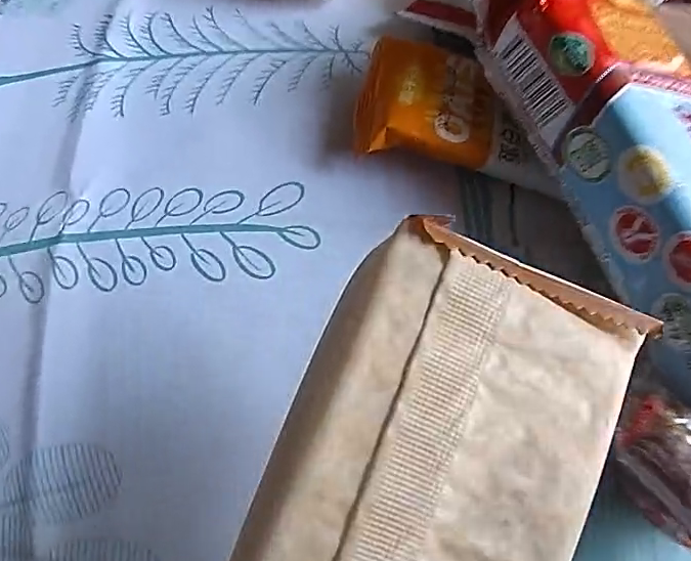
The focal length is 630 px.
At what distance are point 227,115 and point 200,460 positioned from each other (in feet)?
0.40

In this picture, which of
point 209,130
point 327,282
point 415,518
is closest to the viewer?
point 415,518

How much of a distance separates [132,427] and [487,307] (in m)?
0.11

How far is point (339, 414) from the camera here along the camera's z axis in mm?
103

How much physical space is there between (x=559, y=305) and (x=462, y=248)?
0.02 metres

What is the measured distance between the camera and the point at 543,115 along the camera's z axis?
7.55 inches

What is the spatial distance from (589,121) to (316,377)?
12.2cm

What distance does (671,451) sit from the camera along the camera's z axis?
0.16 meters

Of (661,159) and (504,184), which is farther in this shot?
(504,184)

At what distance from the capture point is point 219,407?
17.4cm

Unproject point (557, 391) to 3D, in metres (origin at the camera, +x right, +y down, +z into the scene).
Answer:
(0.038, 0.019, 0.108)

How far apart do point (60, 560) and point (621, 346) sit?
152mm

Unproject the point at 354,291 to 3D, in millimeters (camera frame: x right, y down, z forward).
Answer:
(2, 2, 118)

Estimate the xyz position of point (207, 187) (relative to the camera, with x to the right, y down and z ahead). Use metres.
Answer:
(-0.045, -0.032, 0.205)

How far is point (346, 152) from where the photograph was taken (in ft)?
0.71

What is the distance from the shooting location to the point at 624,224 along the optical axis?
0.18 metres

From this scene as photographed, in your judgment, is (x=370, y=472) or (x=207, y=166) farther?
(x=207, y=166)

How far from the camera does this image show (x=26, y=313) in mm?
181

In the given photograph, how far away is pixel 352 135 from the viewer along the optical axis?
0.724 ft

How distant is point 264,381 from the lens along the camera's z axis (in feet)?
0.59

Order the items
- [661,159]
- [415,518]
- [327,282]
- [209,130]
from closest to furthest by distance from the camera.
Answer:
[415,518], [661,159], [327,282], [209,130]

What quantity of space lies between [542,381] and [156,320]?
11.9 cm

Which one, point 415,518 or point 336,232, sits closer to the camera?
point 415,518
